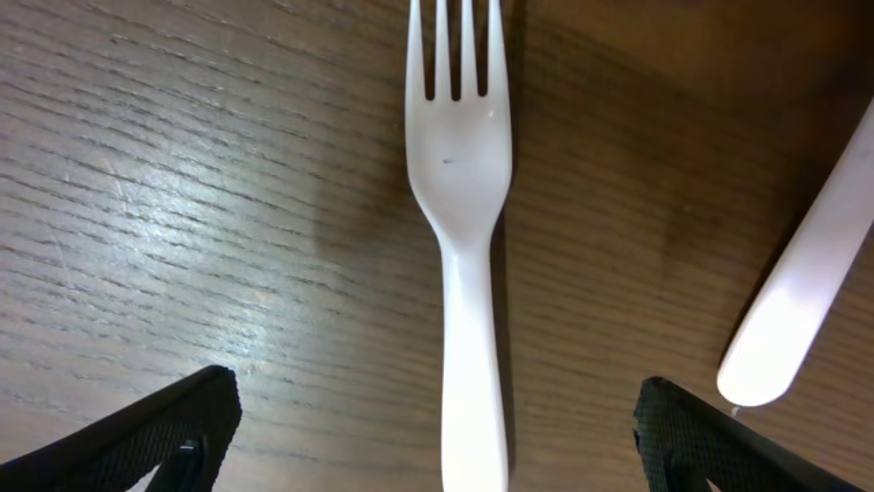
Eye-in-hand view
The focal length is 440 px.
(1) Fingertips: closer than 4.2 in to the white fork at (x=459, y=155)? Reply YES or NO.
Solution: YES
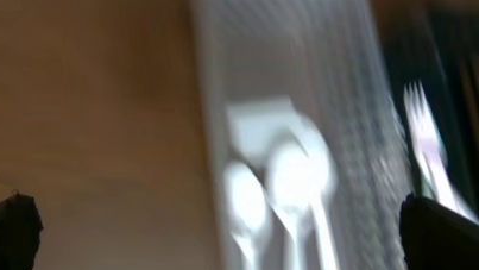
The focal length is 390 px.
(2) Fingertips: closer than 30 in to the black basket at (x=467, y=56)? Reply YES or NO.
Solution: YES
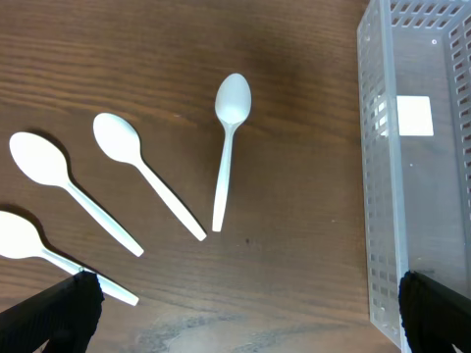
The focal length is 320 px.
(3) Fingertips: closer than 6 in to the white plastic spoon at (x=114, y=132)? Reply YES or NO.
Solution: NO
